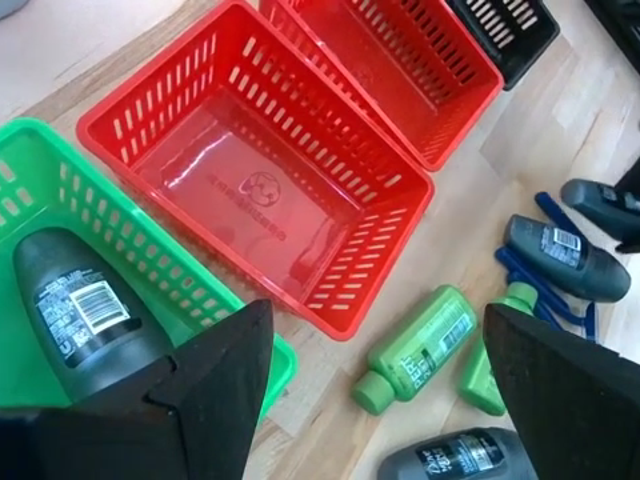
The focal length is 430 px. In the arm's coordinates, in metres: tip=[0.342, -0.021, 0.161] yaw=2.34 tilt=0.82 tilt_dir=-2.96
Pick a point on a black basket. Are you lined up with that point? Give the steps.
Black basket: pixel (514, 27)
Spot straight below the gripper: (219, 351)
Error right in the picture ≈ 0.219 m
Error up in the picture ≈ 0.279 m
Picture right, in the arm's axes = (cos(yaw), sin(yaw)) = (cos(2.34), sin(2.34)) = (-0.696, 0.718)
Picture up, in the arm's axes = (-sin(yaw), cos(yaw)) = (-0.718, -0.696)
Move = error right · picture right + error up · picture up = 0.219 · (-0.696, 0.718) + 0.279 · (-0.718, -0.696) = (-0.353, -0.037) m
Goal = tip + move = (0.342, -0.021) + (-0.353, -0.037) = (-0.011, -0.058) m
Length of the move = √((-0.353)² + (-0.037)²) = 0.355 m
Lined up (within 0.02 m)? 0.355 ≥ 0.02, so no
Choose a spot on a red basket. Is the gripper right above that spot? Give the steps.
Red basket: pixel (228, 134)
Spot straight below the gripper: (219, 351)
Error right in the picture ≈ -0.008 m (measured in the arm's xy plane; from this camera angle, the point appears right of the landing spot)
Error up in the picture ≈ 0.127 m
Picture right, in the arm's axes = (cos(yaw), sin(yaw)) = (cos(2.34), sin(2.34)) = (-0.696, 0.718)
Picture up, in the arm's axes = (-sin(yaw), cos(yaw)) = (-0.718, -0.696)
Move = error right · picture right + error up · picture up = -0.008 · (-0.696, 0.718) + 0.127 · (-0.718, -0.696) = (-0.086, -0.094) m
Goal = tip + move = (0.342, -0.021) + (-0.086, -0.094) = (0.256, -0.115) m
Length of the move = √((-0.086)² + (-0.094)²) = 0.127 m
Lined up (within 0.02 m)? 0.127 ≥ 0.02, so no
